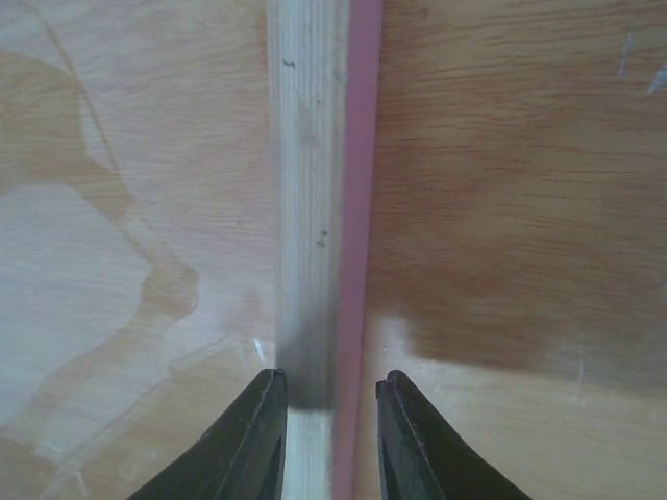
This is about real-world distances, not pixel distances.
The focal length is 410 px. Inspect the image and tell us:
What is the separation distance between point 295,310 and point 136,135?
0.070 meters

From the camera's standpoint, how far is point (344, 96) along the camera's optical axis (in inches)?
3.09

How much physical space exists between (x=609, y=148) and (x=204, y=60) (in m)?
0.091

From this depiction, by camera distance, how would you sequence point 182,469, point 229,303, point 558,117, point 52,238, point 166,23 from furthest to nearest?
point 52,238 > point 229,303 > point 166,23 > point 558,117 > point 182,469

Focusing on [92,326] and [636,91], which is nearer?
[636,91]

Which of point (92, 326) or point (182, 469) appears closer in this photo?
point (182, 469)

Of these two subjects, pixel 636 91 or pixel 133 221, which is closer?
pixel 636 91

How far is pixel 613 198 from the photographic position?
0.253 feet

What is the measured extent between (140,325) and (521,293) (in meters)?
0.121

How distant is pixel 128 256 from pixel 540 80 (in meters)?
0.124

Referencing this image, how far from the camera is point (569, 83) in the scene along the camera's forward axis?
0.074 metres

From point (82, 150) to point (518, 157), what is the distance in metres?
0.123

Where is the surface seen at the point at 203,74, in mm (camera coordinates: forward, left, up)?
(102, 32, 43)

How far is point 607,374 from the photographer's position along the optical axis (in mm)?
88

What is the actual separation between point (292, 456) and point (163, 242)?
0.072 m

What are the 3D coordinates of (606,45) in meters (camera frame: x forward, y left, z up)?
(0.070, -0.048, 0.035)

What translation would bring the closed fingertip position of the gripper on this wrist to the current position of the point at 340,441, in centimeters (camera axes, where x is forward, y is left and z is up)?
(1.1, -0.2, -1.7)

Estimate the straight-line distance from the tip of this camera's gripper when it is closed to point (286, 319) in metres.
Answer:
0.020

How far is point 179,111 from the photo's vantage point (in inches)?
4.24

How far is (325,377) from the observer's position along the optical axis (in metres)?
0.094

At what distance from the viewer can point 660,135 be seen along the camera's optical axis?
0.235ft

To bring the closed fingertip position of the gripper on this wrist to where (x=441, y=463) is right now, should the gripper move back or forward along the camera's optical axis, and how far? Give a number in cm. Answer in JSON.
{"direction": "back", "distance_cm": 4.0}

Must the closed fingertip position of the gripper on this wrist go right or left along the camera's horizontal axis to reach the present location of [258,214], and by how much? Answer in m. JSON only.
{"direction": "left", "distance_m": 0.020}

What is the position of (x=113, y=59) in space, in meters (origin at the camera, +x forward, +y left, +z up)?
(0.111, 0.059, 0.051)

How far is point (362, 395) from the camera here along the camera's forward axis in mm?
114

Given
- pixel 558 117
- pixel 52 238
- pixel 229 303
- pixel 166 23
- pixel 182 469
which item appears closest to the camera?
pixel 182 469

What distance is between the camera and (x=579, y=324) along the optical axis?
0.087 metres
